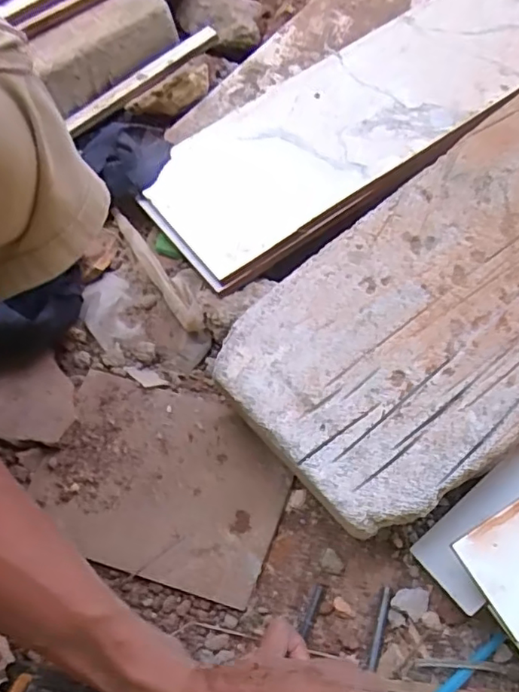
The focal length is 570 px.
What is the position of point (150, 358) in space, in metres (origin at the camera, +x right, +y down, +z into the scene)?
(-0.091, 0.015, 0.523)

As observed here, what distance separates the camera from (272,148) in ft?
1.810

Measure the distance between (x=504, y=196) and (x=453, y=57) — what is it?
0.212 m

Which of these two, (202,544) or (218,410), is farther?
(218,410)

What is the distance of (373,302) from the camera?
0.403m

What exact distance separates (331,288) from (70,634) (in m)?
0.270

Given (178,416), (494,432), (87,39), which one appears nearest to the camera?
(494,432)

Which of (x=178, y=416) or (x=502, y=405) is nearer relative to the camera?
(x=502, y=405)

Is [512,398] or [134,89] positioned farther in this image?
[134,89]

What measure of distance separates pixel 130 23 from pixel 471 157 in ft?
1.176

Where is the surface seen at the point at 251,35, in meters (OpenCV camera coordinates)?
(-0.001, -0.313, 0.639)

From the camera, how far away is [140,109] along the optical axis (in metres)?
0.610

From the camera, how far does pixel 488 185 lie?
42.5 centimetres

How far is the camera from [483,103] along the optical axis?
51.9 cm

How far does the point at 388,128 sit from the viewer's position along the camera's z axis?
1.749 feet

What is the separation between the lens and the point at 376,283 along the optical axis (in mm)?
409

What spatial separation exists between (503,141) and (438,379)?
203 millimetres

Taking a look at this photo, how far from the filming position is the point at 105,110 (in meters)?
0.615

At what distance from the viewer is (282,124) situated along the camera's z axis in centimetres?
56.8

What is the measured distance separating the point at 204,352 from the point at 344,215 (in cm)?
17.0

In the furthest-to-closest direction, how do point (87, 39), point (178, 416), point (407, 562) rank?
point (87, 39), point (178, 416), point (407, 562)

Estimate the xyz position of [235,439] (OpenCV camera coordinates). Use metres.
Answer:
(-0.017, 0.081, 0.478)

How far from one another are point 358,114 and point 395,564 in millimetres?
401
